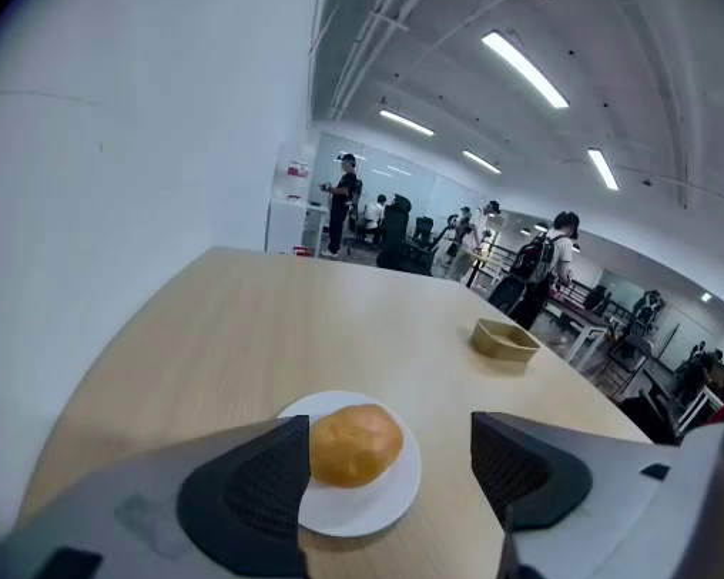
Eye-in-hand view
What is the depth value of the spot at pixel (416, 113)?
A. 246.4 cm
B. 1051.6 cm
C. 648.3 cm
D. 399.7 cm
D

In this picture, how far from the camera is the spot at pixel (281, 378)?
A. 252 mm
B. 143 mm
A

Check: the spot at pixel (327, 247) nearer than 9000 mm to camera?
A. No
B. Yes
B

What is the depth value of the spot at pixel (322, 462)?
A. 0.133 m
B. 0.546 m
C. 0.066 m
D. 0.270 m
A

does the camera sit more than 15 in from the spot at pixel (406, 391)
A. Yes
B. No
B

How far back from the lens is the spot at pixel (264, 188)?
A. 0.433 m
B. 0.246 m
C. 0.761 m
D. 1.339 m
D

